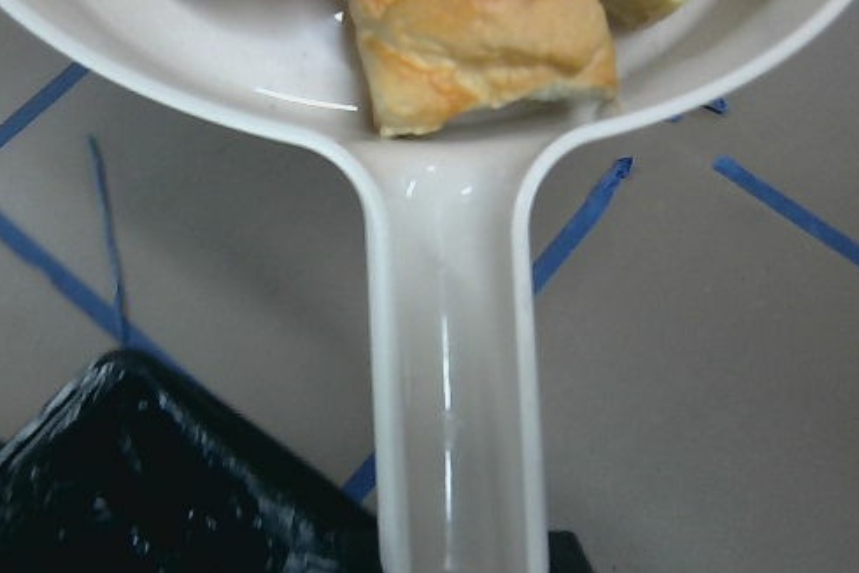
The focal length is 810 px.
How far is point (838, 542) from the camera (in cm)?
32.5
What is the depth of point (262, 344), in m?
0.35
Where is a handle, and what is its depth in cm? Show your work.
Pixel: (458, 456)
Edge pixels: (375, 440), (538, 431)
Span in the image = sqrt((538 - 375)^2 + (440 - 431)^2) = 163 px
Actual span: about 2.9 cm
Depth = focal length * actual span / span in the image = 810 * 2.9 / 163 = 14.4 cm
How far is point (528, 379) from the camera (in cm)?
14.5
